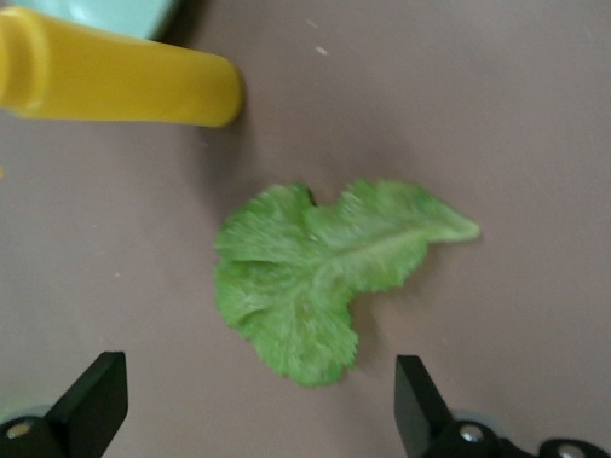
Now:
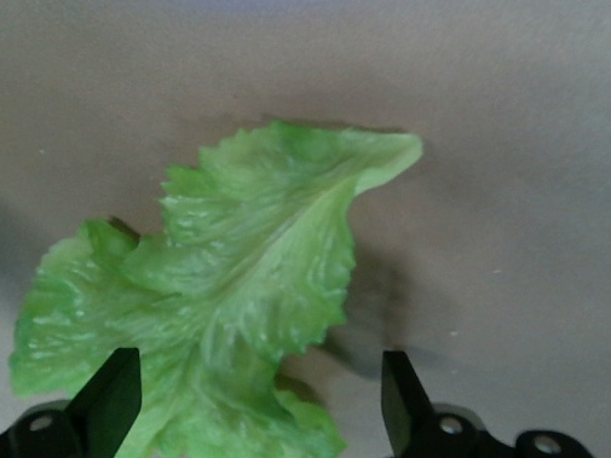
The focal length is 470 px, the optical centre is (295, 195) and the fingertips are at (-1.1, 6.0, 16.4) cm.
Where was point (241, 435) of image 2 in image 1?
[299, 337]
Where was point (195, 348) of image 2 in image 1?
[307, 274]
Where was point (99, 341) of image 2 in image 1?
[269, 240]
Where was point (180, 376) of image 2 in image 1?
[289, 286]
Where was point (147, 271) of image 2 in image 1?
[314, 220]
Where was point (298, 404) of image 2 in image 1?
[347, 328]
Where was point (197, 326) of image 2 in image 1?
[315, 264]
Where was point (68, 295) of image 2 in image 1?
[271, 210]
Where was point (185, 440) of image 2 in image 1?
[260, 329]
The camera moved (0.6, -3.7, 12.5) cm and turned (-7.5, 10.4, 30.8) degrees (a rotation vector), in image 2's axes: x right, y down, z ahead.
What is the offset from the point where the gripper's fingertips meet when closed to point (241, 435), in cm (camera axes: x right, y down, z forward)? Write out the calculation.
Match in image 1: (299, 337)
Lens distortion: small
Without the rotation = (299, 337) rotated by (7.5, -10.4, -30.8) degrees = (273, 276)
Shift in y = 276 - 435 = -159 px
Pixels from centre = 276 - 195 = 81 px
Depth = (focal length · move down - pixels from centre · move ahead) / shift = (470 · (-3.7) - 81 · 12.5) / (-159) = (-1739 - 1012.5) / (-159) = -2751.5 / (-159) = 17.3 cm
Right of the camera = (x - centre x) · depth / focal length = (241 - 295) · 17.3 / 470 = -2.0 cm
Down from the camera = (y - centre y) · depth / focal length = (435 - 195) · 17.3 / 470 = 8.8 cm
Offset = (right, down, depth) - fingertips = (-2.0, 8.8, 17.3) - (-1.1, 6.0, 16.4) = (-0.9, 2.8, 0.9) cm
Would closing now pinch that exact spot? no
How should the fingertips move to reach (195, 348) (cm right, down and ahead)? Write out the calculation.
Match in image 1: (307, 274)
Lens distortion: small
Without the rotation = (307, 274) rotated by (7.5, -10.4, -30.8) degrees = (248, 220)
Shift in y = 220 - 348 = -128 px
Pixels from centre = 220 - 195 = 25 px
Depth = (focal length · move down - pixels from centre · move ahead) / shift = (470 · (-3.7) - 25 · 12.5) / (-128) = (-1739 - 312.5) / (-128) = -2051.5 / (-128) = 16.0 cm
Right of the camera = (x - centre x) · depth / focal length = (195 - 295) · 16.0 / 470 = -3.4 cm
Down from the camera = (y - centre y) · depth / focal length = (348 - 195) · 16.0 / 470 = 5.2 cm
Offset = (right, down, depth) - fingertips = (-3.4, 5.2, 16.0) - (-1.1, 6.0, 16.4) = (-2.3, -0.8, -0.4) cm
Would closing now pinch that exact spot? maybe
